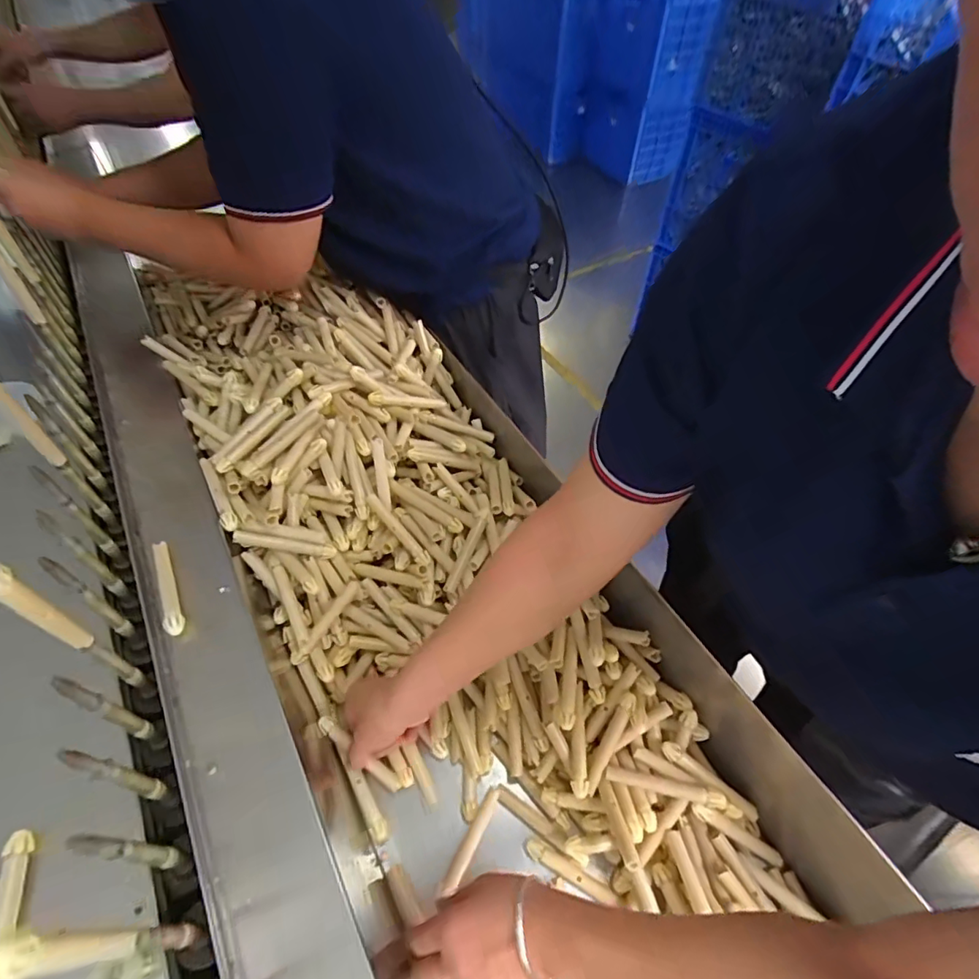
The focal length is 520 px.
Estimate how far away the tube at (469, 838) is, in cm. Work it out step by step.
Opposite edges: (496, 788), (444, 898)
Actual size ≈ 12.2 cm
Size in the image = √((496 − 444)² + (898 − 788)²) = 122 px
Distance = focal length × actual size ÷ size in the image = 520 × 12.2 ÷ 122 = 52.0 cm
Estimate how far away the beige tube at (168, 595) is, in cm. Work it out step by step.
Opposite edges: (162, 540), (176, 637)
Actual size ≈ 10.0 cm
Size in the image = √((176 − 162)² + (637 − 540)²) = 98 px
Distance = focal length × actual size ÷ size in the image = 520 × 10.0 ÷ 98 = 53.1 cm
